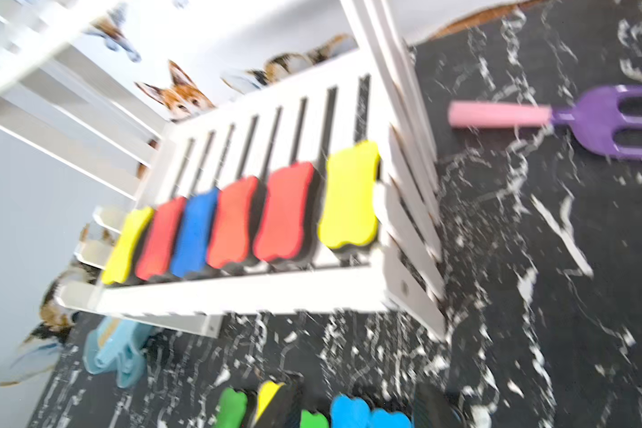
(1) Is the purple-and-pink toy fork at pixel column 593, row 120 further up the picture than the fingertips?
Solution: Yes.
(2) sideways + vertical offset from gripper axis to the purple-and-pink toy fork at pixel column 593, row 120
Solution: Go 22.0 cm right and 4.3 cm up.
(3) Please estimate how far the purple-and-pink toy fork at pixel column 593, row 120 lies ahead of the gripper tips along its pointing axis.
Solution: Something like 23.5 cm.
